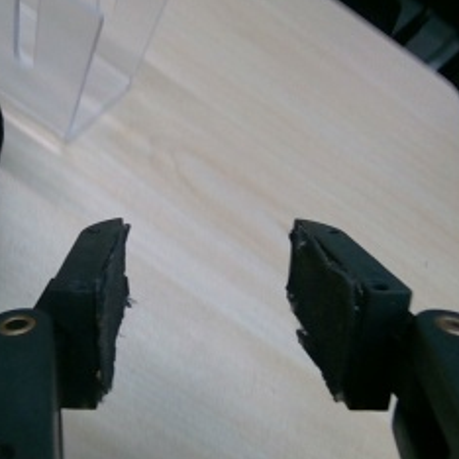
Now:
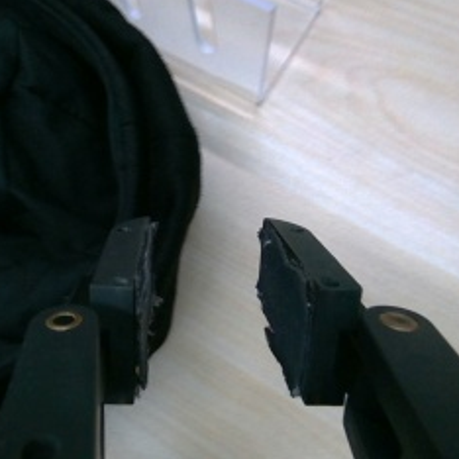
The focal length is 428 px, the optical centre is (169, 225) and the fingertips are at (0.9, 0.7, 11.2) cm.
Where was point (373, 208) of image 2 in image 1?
[170, 253]
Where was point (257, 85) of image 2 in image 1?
[67, 124]
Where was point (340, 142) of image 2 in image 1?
[142, 192]
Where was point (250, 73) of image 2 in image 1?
[61, 111]
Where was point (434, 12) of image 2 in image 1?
[216, 115]
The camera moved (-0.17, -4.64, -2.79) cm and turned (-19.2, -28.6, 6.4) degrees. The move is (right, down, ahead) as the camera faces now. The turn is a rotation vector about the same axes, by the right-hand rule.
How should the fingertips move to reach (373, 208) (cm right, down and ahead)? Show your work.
Same point in image 1: (170, 253)
Lens distortion: small
With the camera's turn undone = (170, 253) rotated by (19.2, 28.6, -6.4) degrees = (405, 83)
Parallax in y = 83 − 208 = -125 px
Pixels from centre = 83 − 225 = -142 px
Depth = (focal length × move down − pixels from centre × move ahead) / parallax = (428 × (-4.64) − (-142) × (-2.79)) / (-125) = (-1985.92 − 396.18) / (-125) = -2382.1 / (-125) = 19.1 cm
Right of the camera = (x − centre x) × depth / focal length = (373 − 169) × 19.1 / 428 = 9.1 cm
Down from the camera = (y − centre y) × depth / focal length = (208 − 225) × 19.1 / 428 = -0.8 cm
Offset = (right, down, depth) − fingertips = (9.1, -0.8, 19.1) − (0.9, 0.7, 11.2) = (8.2, -1.5, 7.9) cm
Between the fingers? no
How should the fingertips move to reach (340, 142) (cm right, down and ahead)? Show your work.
Same point in image 1: (142, 192)
Lens distortion: small
With the camera's turn undone = (142, 192) rotated by (19.2, 28.6, -6.4) degrees = (365, 13)
Parallax in y = 13 − 142 = -129 px
Pixels from centre = 13 − 225 = -212 px
Depth = (focal length × move down − pixels from centre × move ahead) / parallax = (428 × (-4.64) − (-212) × (-2.79)) / (-129) = (-1985.92 − 591.48) / (-129) = -2577.4 / (-129) = 20.0 cm
Right of the camera = (x − centre x) × depth / focal length = (340 − 169) × 20.0 / 428 = 8.0 cm
Down from the camera = (y − centre y) × depth / focal length = (142 − 225) × 20.0 / 428 = -3.9 cm
Offset = (right, down, depth) − fingertips = (8.0, -3.9, 20.0) − (0.9, 0.7, 11.2) = (7.1, -4.6, 8.8) cm
Between the fingers? no
